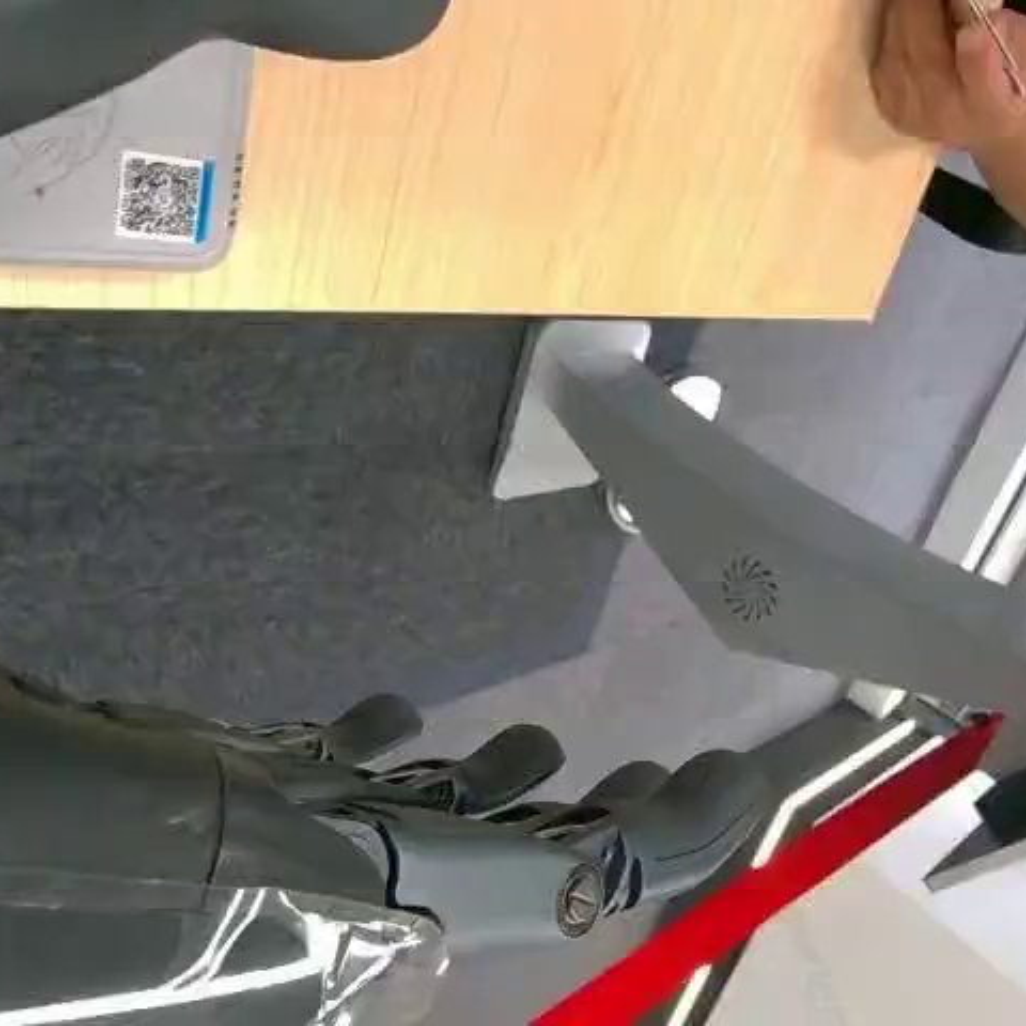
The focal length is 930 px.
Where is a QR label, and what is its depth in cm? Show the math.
Location: (163, 197)
Opposite edges: (121, 194), (208, 201)
Apparent span = sqrt((208 - 121)**2 + (201 - 194)**2) = 87 px
Actual span ~ 2.2 cm
Distance = focal length * actual span / apparent span = 930 * 2.2 / 87 = 23.5 cm
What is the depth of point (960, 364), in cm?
278.5
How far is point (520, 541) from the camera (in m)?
1.77
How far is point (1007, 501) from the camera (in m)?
3.31
